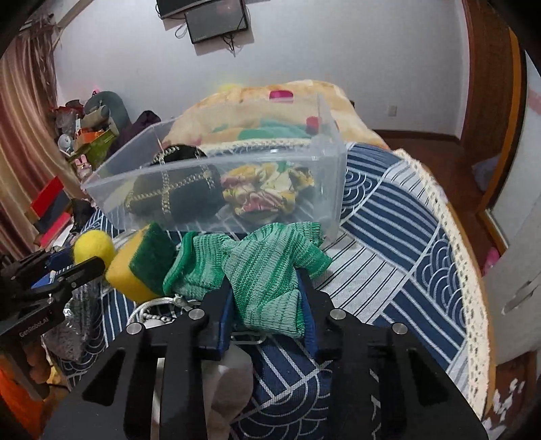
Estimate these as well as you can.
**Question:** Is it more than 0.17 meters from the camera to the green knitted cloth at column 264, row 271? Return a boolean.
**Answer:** False

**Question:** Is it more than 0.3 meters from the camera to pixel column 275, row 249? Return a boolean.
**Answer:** False

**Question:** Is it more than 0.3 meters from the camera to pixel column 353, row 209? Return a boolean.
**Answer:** False

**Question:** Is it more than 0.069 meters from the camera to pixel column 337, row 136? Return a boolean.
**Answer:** True

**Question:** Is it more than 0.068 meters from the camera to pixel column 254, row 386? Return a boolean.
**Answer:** True

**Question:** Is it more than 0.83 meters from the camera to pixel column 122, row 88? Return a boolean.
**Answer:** True

